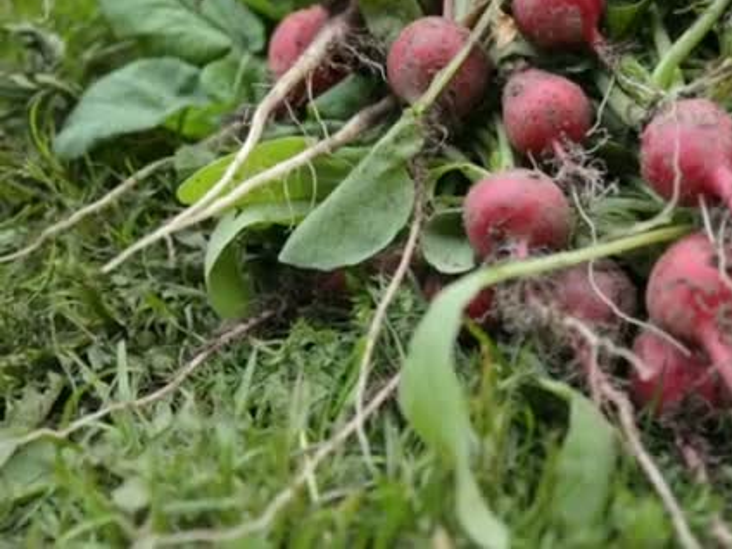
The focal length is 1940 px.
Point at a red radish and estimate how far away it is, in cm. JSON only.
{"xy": [715, 325], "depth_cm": 45.6}
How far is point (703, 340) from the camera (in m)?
0.46
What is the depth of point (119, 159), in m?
0.64
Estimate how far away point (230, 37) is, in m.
0.65
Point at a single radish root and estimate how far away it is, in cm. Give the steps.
Pixel: (252, 133)
Edge pixels: (107, 271), (356, 9)
Span in pixels = √((356 − 107)² + (271 − 9)²) = 361 px
Real span ≈ 10.5 cm
Depth = focal length × real span ÷ span in pixels = 1940 × 10.5 ÷ 361 = 56.4 cm
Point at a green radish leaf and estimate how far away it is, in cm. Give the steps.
Pixel: (277, 189)
Edge pixels: (178, 187), (351, 166)
Span in pixels = √((351 − 178)² + (187 − 166)²) = 174 px
Real span ≈ 4.8 cm
Depth = focal length × real span ÷ span in pixels = 1940 × 4.8 ÷ 174 = 53.5 cm
